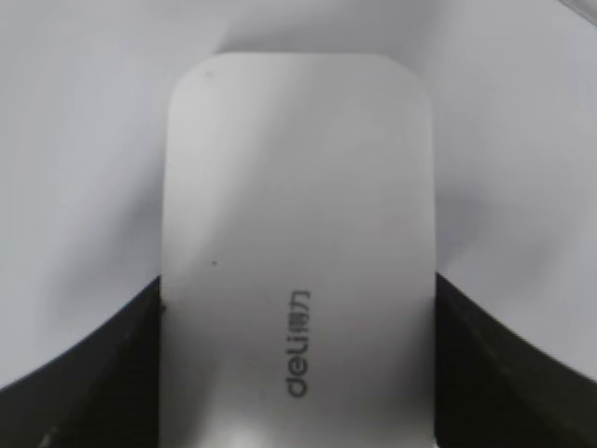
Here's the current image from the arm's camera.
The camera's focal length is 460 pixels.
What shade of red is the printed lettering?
The lettering is grey, not red.

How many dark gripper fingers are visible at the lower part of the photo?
Two fingers.

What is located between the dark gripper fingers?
A rounded rectangular object bearing a printed brand name is between them.

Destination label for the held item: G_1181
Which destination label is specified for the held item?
The specified destination label is G_1181.

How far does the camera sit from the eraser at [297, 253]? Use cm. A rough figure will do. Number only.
10

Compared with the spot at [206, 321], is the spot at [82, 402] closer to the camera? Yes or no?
yes

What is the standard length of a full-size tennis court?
A standard tennis court is 23.77 metres long.

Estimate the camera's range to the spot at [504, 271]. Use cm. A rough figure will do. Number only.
15

